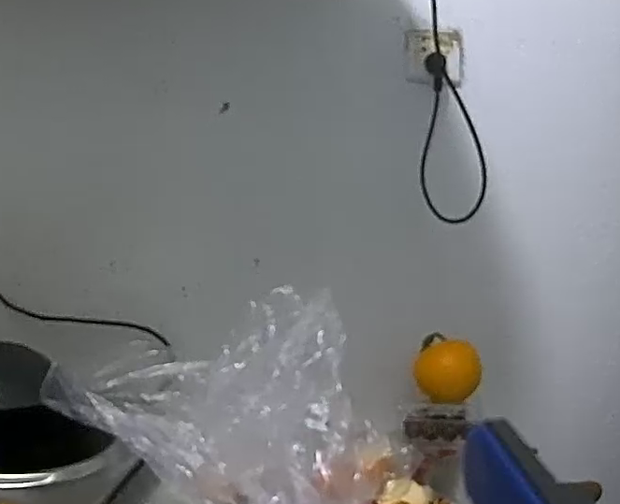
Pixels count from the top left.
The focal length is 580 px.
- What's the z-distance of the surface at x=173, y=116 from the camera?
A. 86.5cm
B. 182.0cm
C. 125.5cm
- A
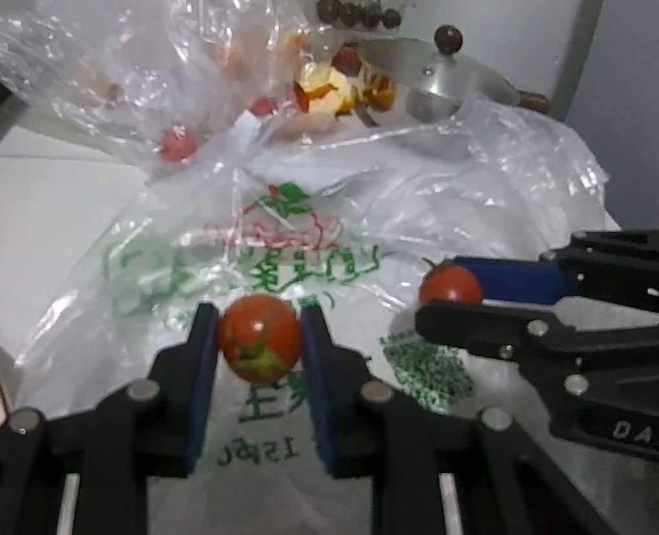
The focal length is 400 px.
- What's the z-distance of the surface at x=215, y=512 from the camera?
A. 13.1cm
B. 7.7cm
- A
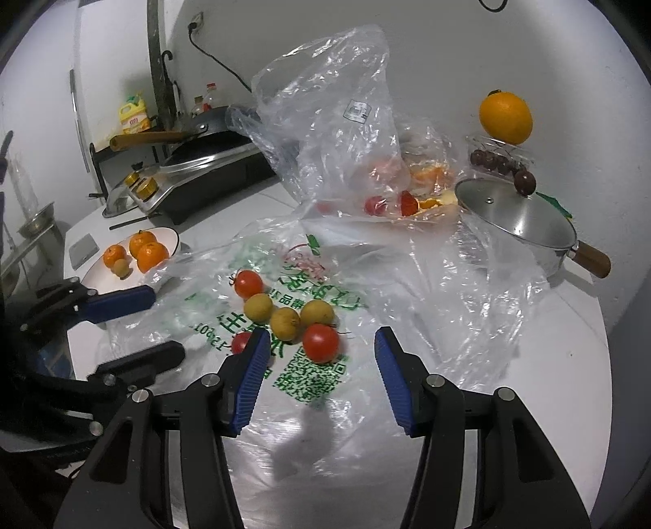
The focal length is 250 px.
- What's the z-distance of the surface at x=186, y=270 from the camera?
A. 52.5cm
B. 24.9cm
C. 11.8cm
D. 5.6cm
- B
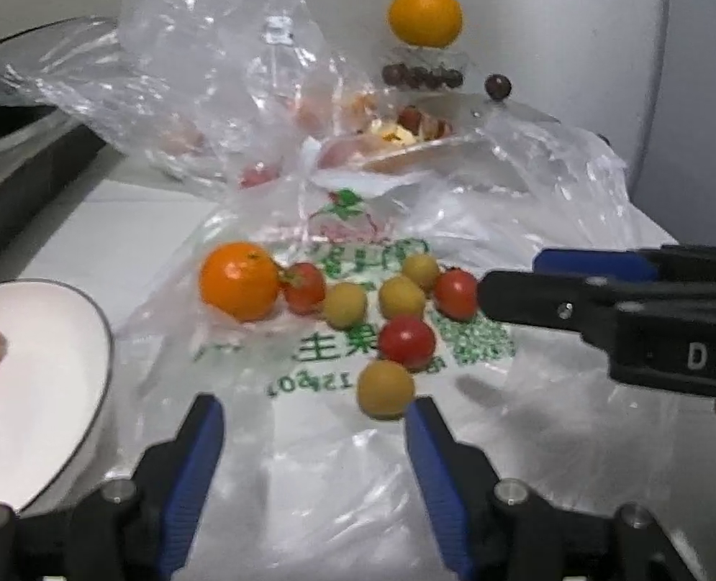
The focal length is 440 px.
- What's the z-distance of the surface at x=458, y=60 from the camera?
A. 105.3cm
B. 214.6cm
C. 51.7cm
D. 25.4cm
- C
